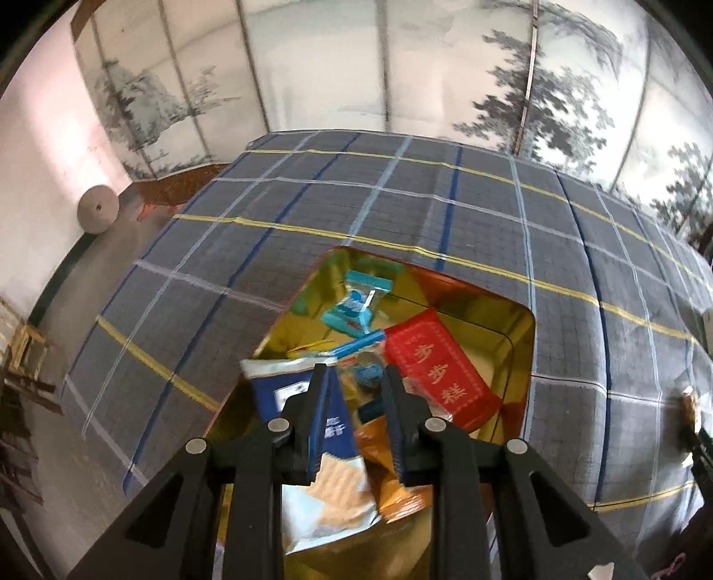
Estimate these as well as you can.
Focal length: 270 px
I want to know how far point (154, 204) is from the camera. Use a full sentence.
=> In this image, the depth of point (154, 204) is roughly 1602 mm.
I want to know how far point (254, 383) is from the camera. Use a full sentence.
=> In this image, the depth of point (254, 383) is roughly 152 mm.
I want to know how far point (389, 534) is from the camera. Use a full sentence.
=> In this image, the depth of point (389, 534) is roughly 141 mm.
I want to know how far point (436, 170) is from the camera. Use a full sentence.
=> In this image, the depth of point (436, 170) is roughly 390 mm.
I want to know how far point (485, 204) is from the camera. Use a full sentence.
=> In this image, the depth of point (485, 204) is roughly 333 mm.
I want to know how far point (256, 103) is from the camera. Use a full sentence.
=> In this image, the depth of point (256, 103) is roughly 873 mm.
